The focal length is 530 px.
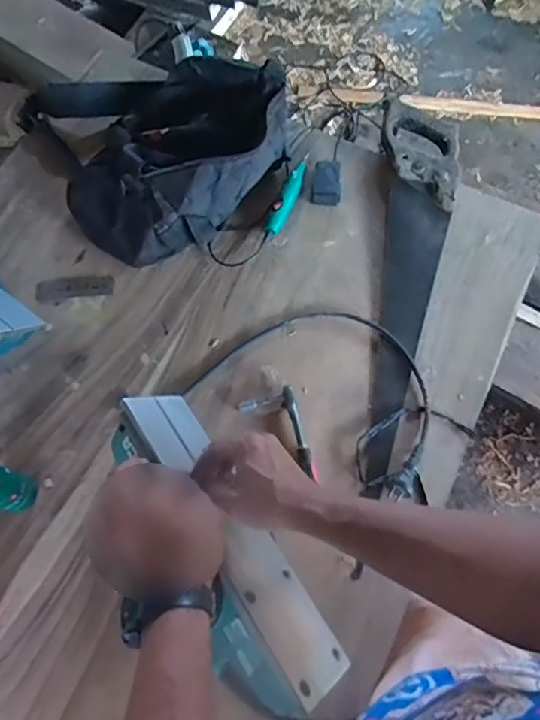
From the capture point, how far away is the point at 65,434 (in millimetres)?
702

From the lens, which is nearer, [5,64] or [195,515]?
[195,515]

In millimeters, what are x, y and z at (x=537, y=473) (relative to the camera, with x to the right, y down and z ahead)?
(718, 306, 1421)

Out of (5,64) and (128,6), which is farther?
(128,6)

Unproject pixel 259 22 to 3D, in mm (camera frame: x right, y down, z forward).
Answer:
(-39, -1288, 2015)

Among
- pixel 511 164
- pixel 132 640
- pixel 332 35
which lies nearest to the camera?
pixel 132 640

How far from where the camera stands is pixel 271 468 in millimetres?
495

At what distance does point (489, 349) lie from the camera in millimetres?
741

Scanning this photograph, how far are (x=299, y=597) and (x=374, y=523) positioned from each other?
0.493 ft

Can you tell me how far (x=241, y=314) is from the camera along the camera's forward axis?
0.767 m

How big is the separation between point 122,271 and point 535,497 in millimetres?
1221

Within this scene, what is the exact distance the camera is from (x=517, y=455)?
143.7 cm

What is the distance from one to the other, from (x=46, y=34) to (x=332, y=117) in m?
0.958

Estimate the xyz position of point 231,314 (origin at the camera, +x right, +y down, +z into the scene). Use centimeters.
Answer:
(-5.6, -6.6, 76.7)

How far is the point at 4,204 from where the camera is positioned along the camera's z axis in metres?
0.837

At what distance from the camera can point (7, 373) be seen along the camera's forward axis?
73.3 centimetres

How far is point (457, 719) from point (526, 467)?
1.195m

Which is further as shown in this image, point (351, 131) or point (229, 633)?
point (351, 131)

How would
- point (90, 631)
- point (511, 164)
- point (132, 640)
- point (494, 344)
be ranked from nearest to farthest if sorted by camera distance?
point (132, 640)
point (90, 631)
point (494, 344)
point (511, 164)

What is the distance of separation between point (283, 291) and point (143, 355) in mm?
222

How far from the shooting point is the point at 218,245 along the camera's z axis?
81.0cm

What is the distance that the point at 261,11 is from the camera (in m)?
2.049

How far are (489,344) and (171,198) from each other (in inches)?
19.25
